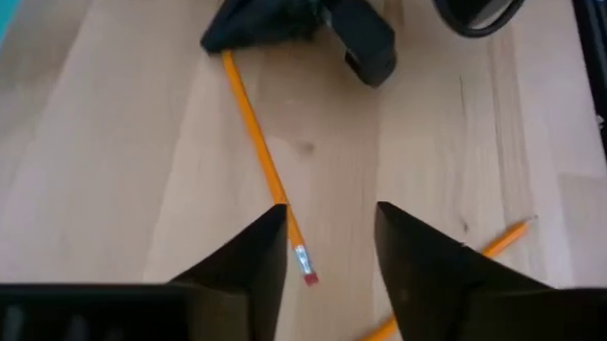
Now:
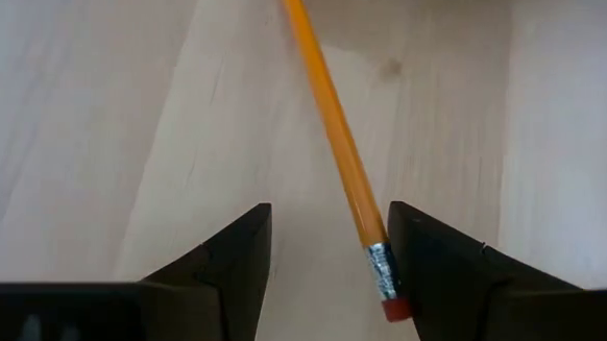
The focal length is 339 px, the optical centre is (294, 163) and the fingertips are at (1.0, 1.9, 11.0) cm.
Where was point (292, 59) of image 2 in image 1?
[248, 146]
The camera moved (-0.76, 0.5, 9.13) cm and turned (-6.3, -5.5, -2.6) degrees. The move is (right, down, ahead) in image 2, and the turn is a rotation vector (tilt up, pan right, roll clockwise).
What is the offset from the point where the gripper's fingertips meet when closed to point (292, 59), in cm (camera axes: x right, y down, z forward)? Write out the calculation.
Match in image 1: (248, 146)
Lens distortion: small
Corrected for the turn = (248, 146) rotated by (6.3, 5.5, 2.6) degrees = (282, 107)
Parallax in y = 107 - 59 = 48 px
Pixels from centre = 107 - 163 = -56 px
Depth = (focal length * move down - pixels from centre * move ahead) / parallax = (339 * 0.5 - (-56) * 9.13) / 48 = (169.5 - (-511.28)) / 48 = 680.78 / 48 = 14.2 cm
Right of the camera = (x - centre x) * depth / focal length = (292 - 294) * 14.2 / 339 = -0.1 cm
Down from the camera = (y - centre y) * depth / focal length = (59 - 163) * 14.2 / 339 = -4.4 cm
From the fingertips = (right, down, depth) - fingertips = (-0.1, -4.4, 14.2) - (1.0, 1.9, 11.0) = (-1.1, -6.3, 3.2) cm
If I closed now, would that point be between the fingertips? no
